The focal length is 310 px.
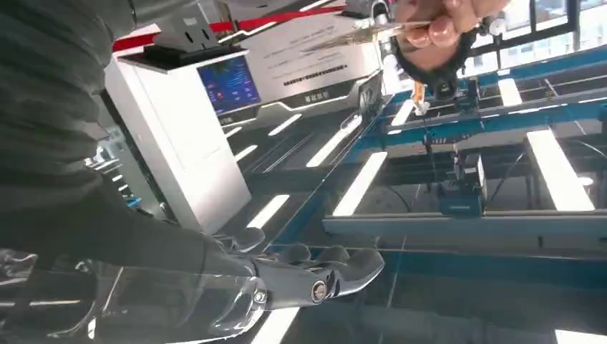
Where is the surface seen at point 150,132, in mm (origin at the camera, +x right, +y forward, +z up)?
(-1563, 3142, 423)

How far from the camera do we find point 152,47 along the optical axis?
132.4 cm

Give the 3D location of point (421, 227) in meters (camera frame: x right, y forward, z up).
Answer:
(0.837, 2.211, -0.379)

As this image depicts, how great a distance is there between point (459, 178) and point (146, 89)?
299.0 cm

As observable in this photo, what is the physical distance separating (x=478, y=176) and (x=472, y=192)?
10.6 centimetres

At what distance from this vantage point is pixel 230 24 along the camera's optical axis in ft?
5.861

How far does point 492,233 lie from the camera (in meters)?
1.983

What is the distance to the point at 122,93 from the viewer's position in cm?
311.5

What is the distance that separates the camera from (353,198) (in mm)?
2883

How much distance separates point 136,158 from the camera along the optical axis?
349.0 centimetres

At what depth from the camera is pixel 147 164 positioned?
3.442m

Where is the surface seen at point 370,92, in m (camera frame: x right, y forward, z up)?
(1.039, 4.859, 1.291)

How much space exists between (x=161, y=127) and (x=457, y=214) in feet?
9.412

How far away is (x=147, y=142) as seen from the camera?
3259mm

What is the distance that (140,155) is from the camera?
3.468 meters
